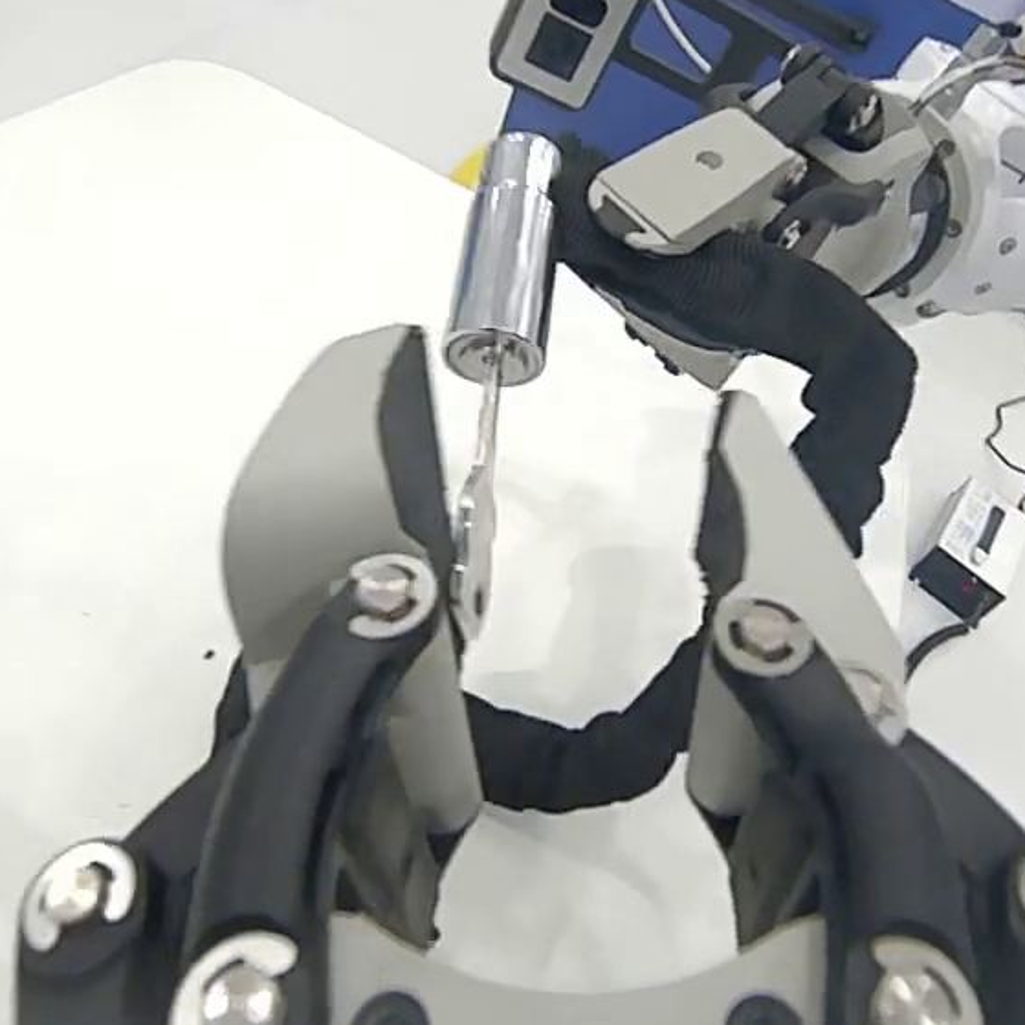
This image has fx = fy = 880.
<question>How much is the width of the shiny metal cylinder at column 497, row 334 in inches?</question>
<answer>~0.6 in</answer>
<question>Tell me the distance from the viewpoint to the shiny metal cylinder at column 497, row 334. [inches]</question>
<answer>~5.7 in</answer>
